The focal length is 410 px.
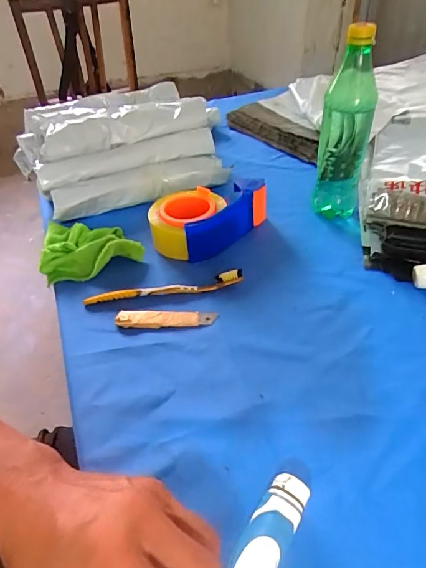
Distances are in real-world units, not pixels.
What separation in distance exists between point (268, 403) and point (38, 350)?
1.088 metres

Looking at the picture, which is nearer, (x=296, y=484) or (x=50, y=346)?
(x=296, y=484)

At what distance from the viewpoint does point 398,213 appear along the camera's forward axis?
0.561m

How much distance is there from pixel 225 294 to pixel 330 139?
24.9 centimetres

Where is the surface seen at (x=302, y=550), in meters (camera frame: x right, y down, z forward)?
(0.061, 0.182, 0.294)

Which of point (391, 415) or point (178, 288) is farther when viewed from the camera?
point (178, 288)

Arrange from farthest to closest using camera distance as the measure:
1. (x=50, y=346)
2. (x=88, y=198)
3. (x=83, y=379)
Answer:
(x=50, y=346)
(x=88, y=198)
(x=83, y=379)

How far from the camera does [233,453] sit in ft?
1.143

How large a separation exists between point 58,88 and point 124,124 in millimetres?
996

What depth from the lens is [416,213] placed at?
1.819 ft

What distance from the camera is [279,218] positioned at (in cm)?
60.4

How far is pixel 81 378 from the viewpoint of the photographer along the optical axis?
0.407 m

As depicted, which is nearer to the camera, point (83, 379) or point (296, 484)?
point (296, 484)

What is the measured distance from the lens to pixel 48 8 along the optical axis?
123.9 centimetres

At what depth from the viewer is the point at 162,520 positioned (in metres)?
0.235

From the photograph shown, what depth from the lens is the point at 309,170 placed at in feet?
2.296

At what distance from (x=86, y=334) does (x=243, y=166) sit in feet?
1.393

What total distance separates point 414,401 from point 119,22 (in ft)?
4.925

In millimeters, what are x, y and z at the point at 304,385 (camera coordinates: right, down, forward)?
(85, 94, 390)

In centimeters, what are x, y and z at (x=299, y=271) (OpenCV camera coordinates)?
(10.7, -1.6, 50.9)

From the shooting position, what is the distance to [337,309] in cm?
46.4

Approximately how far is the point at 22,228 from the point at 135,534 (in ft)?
6.177

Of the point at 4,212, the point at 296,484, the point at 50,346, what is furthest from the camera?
the point at 4,212
